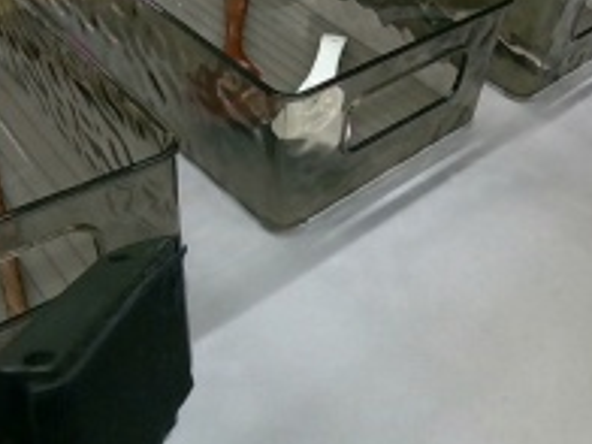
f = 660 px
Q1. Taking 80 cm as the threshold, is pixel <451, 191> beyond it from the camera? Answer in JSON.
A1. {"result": false}

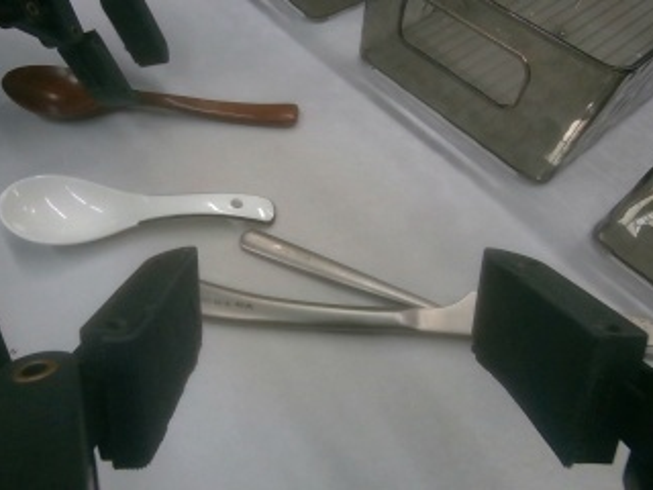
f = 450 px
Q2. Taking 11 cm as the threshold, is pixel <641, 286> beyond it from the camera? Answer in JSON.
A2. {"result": true}

